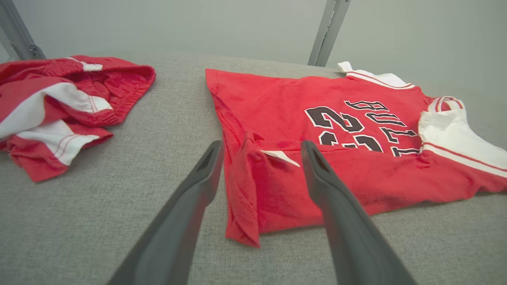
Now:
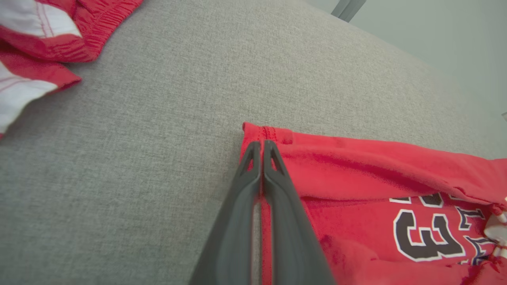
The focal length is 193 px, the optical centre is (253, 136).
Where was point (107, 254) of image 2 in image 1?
[124, 234]
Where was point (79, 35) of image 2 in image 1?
[112, 108]
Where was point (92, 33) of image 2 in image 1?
[120, 109]
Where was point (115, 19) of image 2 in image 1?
[134, 99]
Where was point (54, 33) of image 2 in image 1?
[97, 110]
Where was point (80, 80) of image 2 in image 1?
[112, 135]
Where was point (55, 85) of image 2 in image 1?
[98, 136]
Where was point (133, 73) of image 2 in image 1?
[145, 126]
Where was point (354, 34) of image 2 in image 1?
[313, 72]
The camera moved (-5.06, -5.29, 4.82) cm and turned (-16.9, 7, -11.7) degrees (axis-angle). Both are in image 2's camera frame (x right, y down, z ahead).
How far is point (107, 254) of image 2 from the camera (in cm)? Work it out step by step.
Match in image 1: (124, 234)
Lens distortion: too large to triangulate
Depth ≈ 9.8 cm
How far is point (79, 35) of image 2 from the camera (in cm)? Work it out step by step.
Match in image 1: (112, 108)
Lens distortion: too large to triangulate
Depth ≈ 11.5 cm
